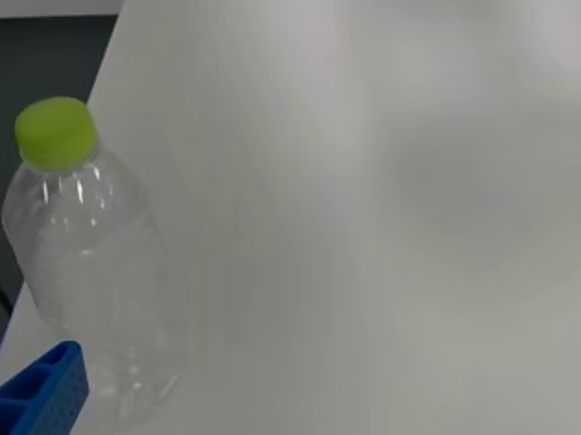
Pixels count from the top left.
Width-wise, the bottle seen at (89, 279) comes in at 6.3 centimetres.
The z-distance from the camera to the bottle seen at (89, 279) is 32.2 centimetres.
